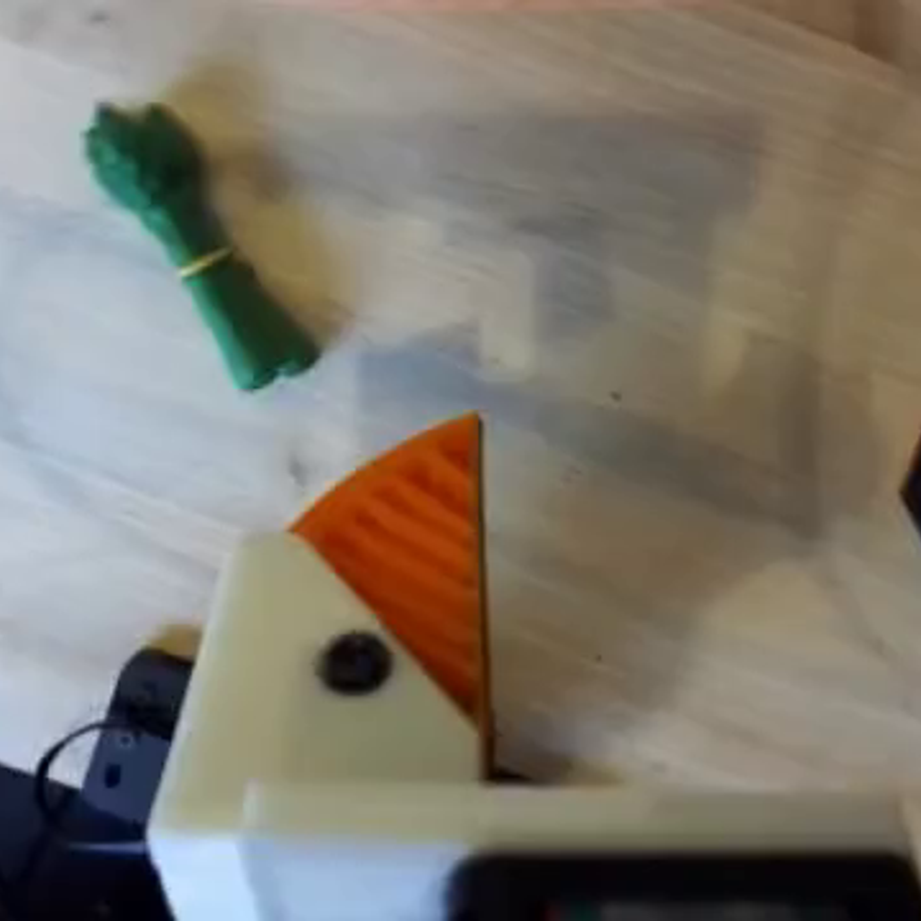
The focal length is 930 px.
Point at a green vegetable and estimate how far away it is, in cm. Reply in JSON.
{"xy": [198, 244], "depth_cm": 31.5}
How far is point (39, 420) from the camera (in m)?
0.335
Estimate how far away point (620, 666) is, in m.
0.352
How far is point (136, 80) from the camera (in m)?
0.316
